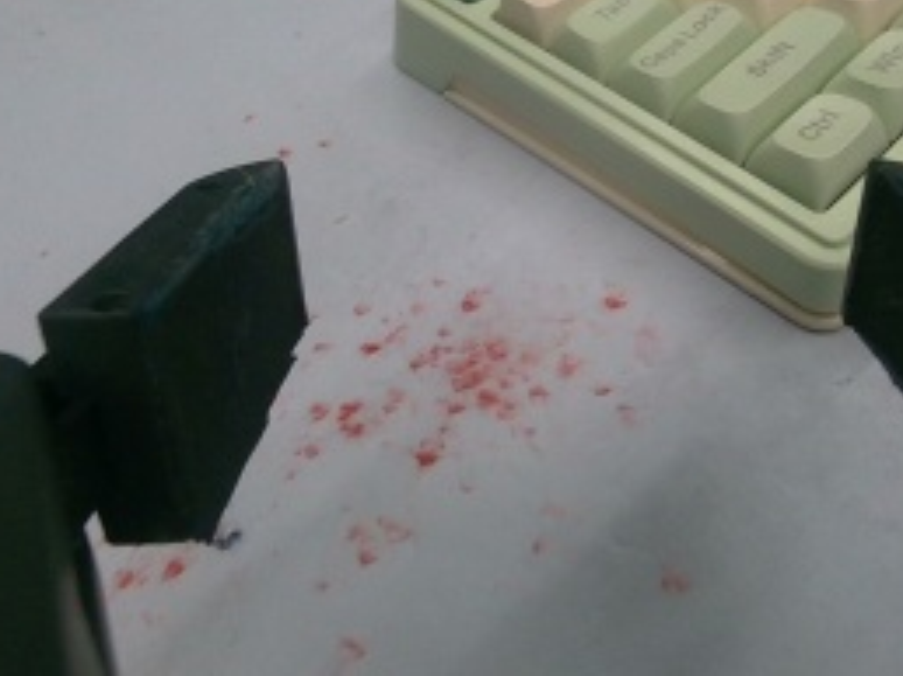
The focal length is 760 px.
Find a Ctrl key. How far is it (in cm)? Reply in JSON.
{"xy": [810, 159], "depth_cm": 14.0}
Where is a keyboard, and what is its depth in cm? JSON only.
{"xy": [750, 12], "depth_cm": 16.9}
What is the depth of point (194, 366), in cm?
7.7
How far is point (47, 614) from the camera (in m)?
0.05
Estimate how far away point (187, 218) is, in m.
0.09
